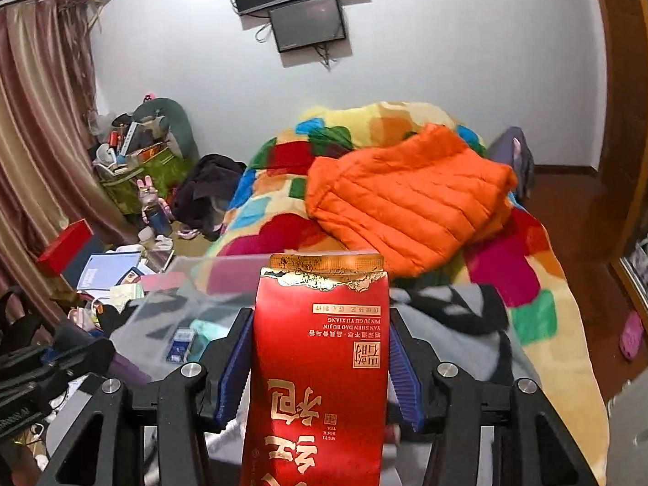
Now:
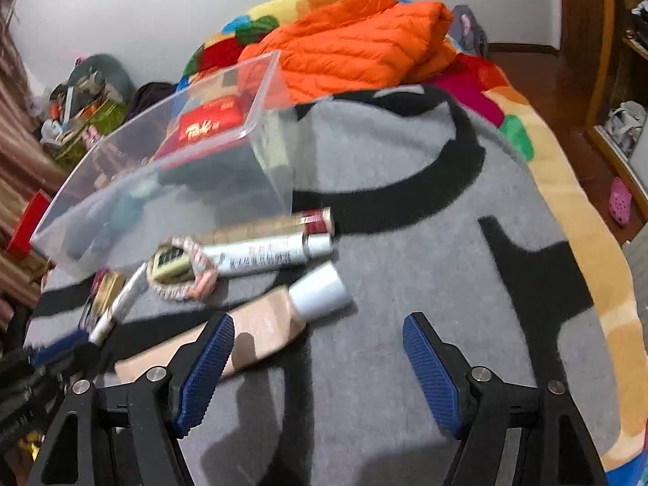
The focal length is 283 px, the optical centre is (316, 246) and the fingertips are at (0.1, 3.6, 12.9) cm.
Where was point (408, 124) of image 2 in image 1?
[463, 344]
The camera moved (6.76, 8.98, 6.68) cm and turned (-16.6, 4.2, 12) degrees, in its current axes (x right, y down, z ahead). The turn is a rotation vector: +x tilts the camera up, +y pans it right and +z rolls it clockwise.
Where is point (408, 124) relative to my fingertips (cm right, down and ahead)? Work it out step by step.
In image 1: (463, 344)
Lens distortion: too large to triangulate
Depth by eye ~ 19.1 cm
Right of the camera ~ 6.9 cm
Down from the camera ~ -9.2 cm
Offset = (right, down, depth) - fingertips = (6.9, -9.2, 19.1) - (0.1, 3.6, 12.9) = (6.8, -12.8, 6.2) cm
Is that point where the fingertips would close? no
